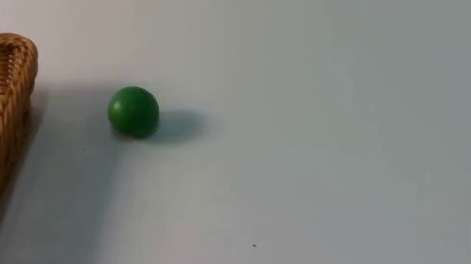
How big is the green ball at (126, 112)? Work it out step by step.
Real size ≈ 4.1 cm
Endpoints: (108, 112), (158, 112)
Size in the image = 158 - 108 = 50 px
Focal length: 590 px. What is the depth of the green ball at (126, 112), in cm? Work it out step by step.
Depth = focal length * real size / size in the image = 590 * 4.1 / 50 = 48.4 cm
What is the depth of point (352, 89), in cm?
55.5
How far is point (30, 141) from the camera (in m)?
0.531
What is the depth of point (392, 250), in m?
0.432
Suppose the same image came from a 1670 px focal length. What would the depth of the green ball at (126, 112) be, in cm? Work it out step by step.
Depth = focal length * real size / size in the image = 1670 * 4.1 / 50 = 136.9 cm
